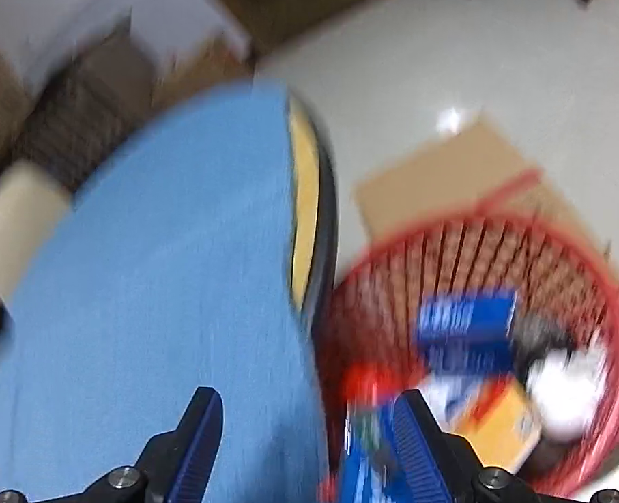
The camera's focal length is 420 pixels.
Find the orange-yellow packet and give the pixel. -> (503, 415)
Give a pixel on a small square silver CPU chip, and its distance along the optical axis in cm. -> This photo doesn't show any small square silver CPU chip.
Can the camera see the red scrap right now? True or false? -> true
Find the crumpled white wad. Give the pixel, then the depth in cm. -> (569, 384), 20.9 cm
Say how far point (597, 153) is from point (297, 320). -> ~99.9 cm
